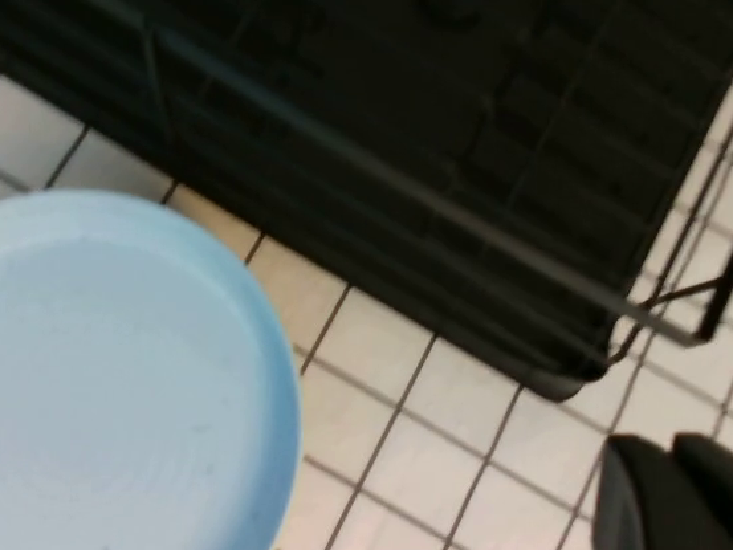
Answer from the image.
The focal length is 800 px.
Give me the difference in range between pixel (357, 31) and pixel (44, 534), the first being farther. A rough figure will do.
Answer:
roughly 11 cm
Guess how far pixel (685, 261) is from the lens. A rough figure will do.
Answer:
roughly 46 cm
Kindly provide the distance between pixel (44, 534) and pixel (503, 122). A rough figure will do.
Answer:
roughly 31 cm
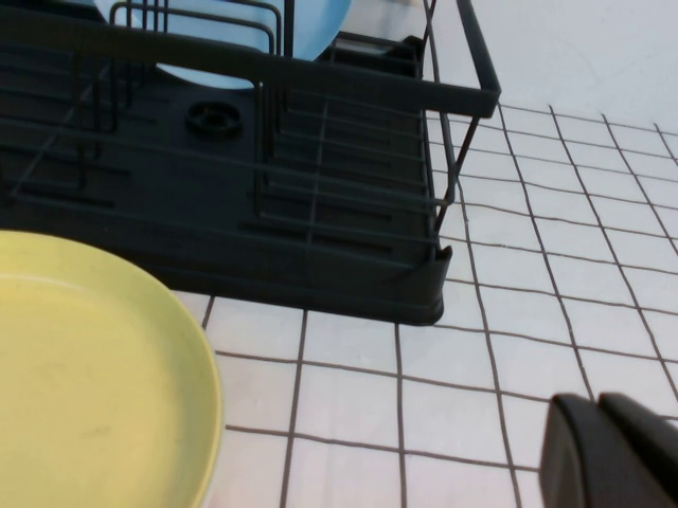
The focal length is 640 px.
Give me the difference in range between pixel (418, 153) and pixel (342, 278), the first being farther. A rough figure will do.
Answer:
roughly 14 cm
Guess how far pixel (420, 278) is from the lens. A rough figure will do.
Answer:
roughly 35 cm
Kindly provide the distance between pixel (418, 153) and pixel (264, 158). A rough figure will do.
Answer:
roughly 14 cm
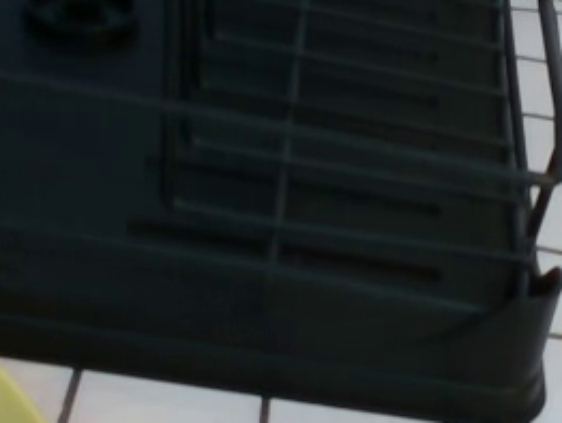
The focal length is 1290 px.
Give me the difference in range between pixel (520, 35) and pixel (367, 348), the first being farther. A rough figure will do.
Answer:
roughly 17 cm
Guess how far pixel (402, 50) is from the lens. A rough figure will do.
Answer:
roughly 50 cm
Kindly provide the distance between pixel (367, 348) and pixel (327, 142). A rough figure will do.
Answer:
roughly 7 cm
